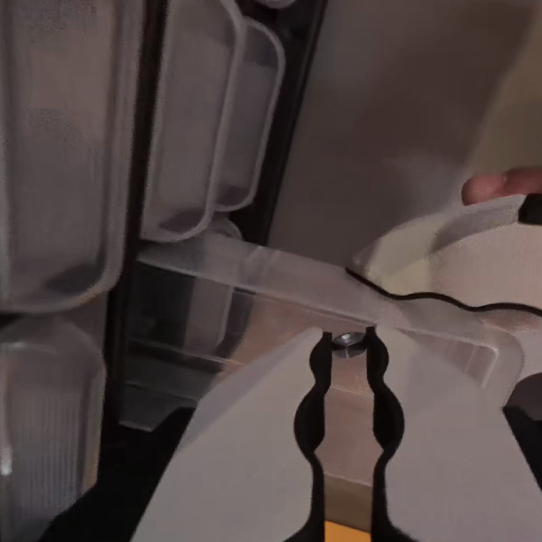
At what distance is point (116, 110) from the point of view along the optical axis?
0.265ft

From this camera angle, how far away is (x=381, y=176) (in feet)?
0.69

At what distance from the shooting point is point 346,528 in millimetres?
262

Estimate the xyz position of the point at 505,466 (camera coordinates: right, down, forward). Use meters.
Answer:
(0.040, 0.033, 0.070)

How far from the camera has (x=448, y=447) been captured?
0.08 m

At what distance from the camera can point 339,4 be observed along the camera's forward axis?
19.8 cm

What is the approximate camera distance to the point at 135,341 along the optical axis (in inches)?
6.63

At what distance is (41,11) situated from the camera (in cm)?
7.3

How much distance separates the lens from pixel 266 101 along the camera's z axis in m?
0.17

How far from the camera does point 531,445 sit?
0.07m
